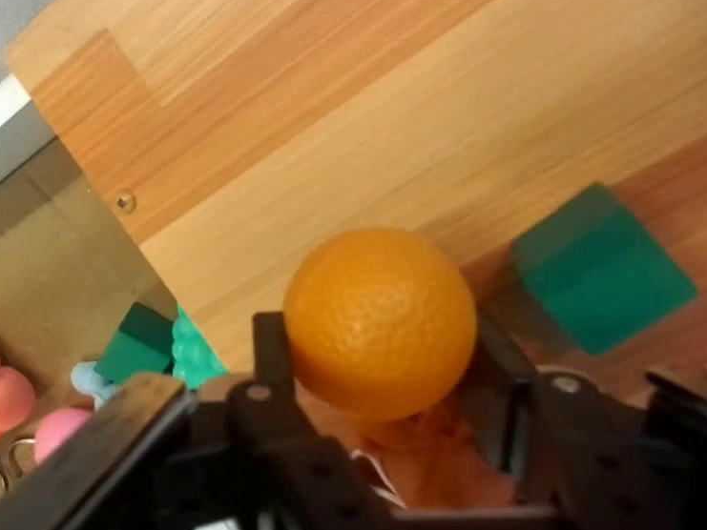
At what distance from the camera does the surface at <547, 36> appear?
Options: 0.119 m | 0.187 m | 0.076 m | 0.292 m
0.187 m
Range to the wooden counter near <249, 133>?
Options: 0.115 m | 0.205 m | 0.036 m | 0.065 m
0.205 m
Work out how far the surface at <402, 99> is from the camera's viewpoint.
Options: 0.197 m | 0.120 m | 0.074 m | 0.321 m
0.197 m
